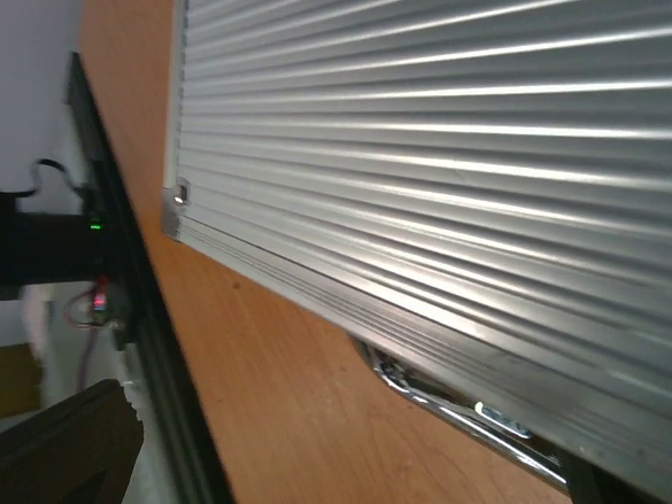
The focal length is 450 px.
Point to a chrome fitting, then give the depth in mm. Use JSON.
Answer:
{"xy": [432, 393], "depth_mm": 132}

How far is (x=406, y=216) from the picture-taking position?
0.229 feet

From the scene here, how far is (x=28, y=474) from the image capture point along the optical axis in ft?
0.21

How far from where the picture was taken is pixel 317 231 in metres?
0.09

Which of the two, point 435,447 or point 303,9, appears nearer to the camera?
point 303,9

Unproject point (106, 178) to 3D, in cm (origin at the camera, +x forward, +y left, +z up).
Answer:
(42.8, 21.9, 7.0)

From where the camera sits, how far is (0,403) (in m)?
0.93

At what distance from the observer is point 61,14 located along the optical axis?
0.53m

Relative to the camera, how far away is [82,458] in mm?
77

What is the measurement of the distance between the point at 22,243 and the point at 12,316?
0.73 metres

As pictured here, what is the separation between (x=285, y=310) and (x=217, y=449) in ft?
0.38

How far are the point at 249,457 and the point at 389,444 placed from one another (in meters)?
0.11

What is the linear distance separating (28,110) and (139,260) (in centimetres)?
39.0

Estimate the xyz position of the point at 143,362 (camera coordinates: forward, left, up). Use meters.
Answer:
(0.367, 0.156, -0.089)

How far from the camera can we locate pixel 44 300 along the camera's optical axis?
776 mm

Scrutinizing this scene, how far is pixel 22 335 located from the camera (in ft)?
3.28

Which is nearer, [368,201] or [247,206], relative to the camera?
[368,201]

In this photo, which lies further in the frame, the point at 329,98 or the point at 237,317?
the point at 237,317
